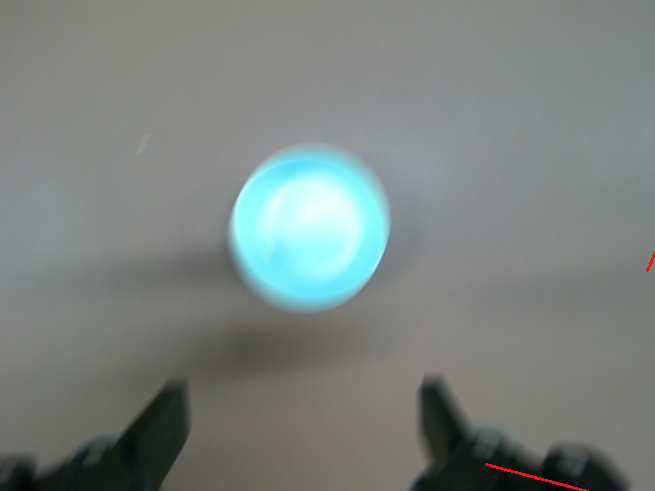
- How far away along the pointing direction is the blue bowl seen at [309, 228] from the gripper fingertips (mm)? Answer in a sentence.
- The blue bowl seen at [309, 228] lies ahead of the gripper tips, along the gripper axis, by 191 mm.
